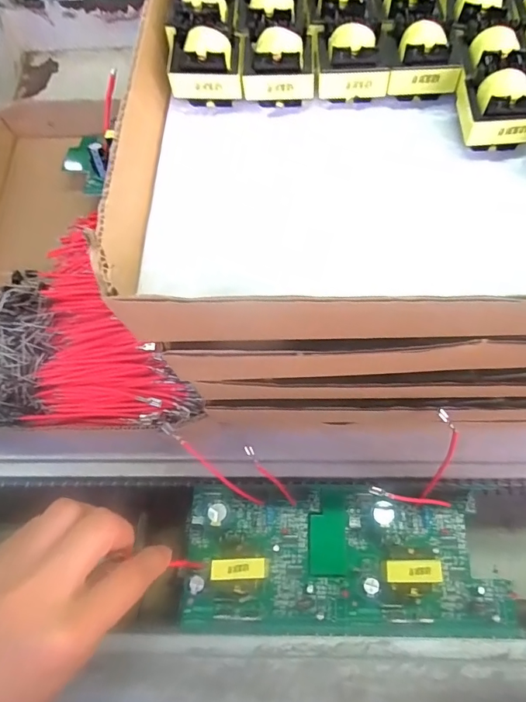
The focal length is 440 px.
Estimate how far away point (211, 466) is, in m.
0.29
